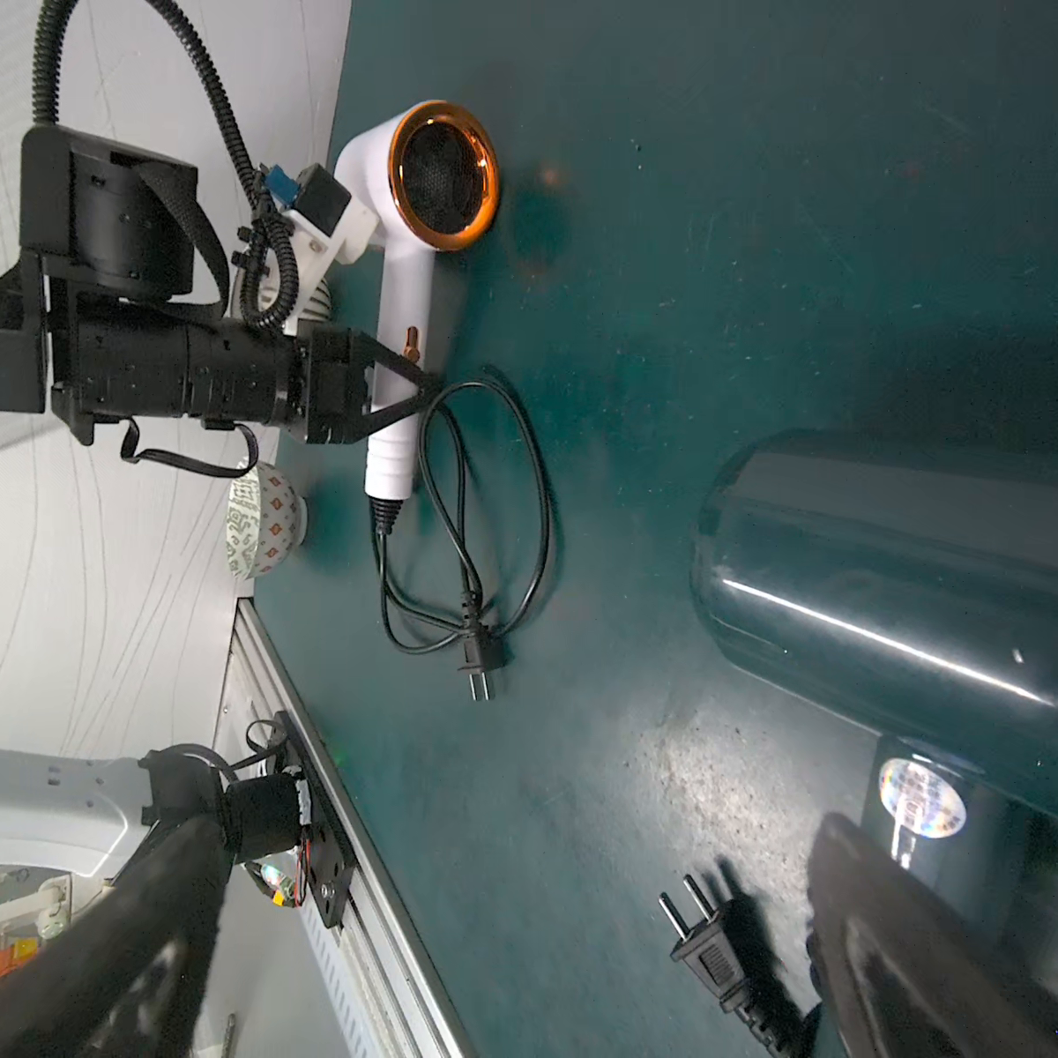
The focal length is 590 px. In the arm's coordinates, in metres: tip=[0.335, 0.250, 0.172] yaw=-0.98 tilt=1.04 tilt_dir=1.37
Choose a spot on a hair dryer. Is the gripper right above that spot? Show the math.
Hair dryer: at (420, 170)
Spot straight below the gripper: (888, 748)
Offset right in the image: about -0.198 m
Offset up in the image: about 0.288 m
Image right, in the arm's axes = (cos(yaw), sin(yaw)) = (cos(-0.98), sin(-0.98)) = (0.557, -0.830)
Image up, in the arm's axes = (-sin(yaw), cos(yaw)) = (0.830, 0.557)
Move = offset right * image right + offset up * image up = -0.198 * (0.557, -0.830) + 0.288 * (0.830, 0.557) = (0.129, 0.325) m
Target = tip + move = (0.335, 0.250) + (0.129, 0.325) = (0.464, 0.575) m
Length of the move = sqrt(0.129^2 + 0.325^2) = 0.350 m
Lined up (within 0.02 m)? 0.350 >= 0.02, so no
